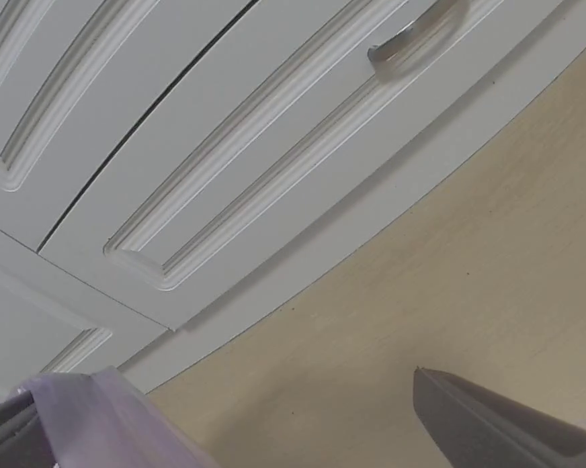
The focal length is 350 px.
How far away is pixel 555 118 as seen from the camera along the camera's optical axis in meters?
0.303

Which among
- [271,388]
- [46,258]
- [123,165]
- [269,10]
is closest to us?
[269,10]

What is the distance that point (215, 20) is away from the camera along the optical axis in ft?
0.697

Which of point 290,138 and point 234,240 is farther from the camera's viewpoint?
point 234,240

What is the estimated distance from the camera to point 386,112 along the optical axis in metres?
0.286

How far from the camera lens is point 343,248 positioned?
0.385 metres

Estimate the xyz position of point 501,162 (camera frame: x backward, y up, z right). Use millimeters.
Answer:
(-326, 69, 213)

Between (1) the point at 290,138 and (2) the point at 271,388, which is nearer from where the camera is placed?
(1) the point at 290,138

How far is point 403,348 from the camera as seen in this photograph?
30.2 cm

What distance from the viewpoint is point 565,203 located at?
0.863 feet

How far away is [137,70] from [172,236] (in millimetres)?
154

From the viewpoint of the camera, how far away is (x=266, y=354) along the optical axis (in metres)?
0.399

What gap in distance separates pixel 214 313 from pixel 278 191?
178mm

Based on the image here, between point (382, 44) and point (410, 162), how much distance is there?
0.123 metres

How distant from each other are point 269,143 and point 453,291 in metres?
0.205

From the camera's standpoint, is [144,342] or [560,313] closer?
[560,313]

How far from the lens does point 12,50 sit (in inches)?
7.19

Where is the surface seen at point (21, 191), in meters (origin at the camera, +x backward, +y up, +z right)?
(-0.250, 0.034, -0.238)

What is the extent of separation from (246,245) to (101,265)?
14.9 centimetres

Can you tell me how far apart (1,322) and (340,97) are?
0.463 metres

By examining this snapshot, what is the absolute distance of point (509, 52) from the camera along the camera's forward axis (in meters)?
0.282

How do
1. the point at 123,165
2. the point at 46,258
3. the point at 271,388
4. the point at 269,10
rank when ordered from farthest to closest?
the point at 271,388
the point at 46,258
the point at 123,165
the point at 269,10

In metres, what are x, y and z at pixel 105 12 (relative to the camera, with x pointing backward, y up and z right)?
(-0.189, 0.152, -0.126)
